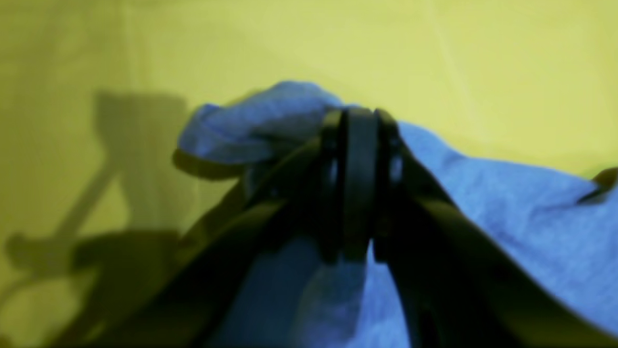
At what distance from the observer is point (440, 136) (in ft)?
0.77

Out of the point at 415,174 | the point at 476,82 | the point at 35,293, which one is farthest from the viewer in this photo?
the point at 476,82

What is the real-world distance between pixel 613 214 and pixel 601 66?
0.451 ft

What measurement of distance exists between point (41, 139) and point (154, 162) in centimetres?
5.5

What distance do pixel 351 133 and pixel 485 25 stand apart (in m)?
0.23

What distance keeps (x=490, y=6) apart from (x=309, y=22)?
15.3 cm

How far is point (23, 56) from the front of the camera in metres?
0.21

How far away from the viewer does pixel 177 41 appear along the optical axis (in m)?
0.22

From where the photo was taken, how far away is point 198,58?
0.725ft

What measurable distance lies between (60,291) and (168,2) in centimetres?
16.8

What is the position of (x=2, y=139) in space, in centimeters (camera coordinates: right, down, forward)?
(-15.3, -1.8, 19.6)

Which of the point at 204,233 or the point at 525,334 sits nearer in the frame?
the point at 525,334

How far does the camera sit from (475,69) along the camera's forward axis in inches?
9.95

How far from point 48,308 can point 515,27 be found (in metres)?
0.35

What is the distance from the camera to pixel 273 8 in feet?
0.78

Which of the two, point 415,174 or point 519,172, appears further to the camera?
point 519,172

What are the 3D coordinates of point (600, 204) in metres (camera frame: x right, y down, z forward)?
(0.208, 0.022, 0.232)

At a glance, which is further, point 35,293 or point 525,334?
point 35,293

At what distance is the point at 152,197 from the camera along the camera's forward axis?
0.657 ft

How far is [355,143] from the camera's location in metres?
0.10

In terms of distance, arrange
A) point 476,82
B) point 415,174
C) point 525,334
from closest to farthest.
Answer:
point 525,334
point 415,174
point 476,82

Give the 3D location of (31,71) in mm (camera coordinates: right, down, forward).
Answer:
(-147, -55, 206)

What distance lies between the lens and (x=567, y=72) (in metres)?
0.27
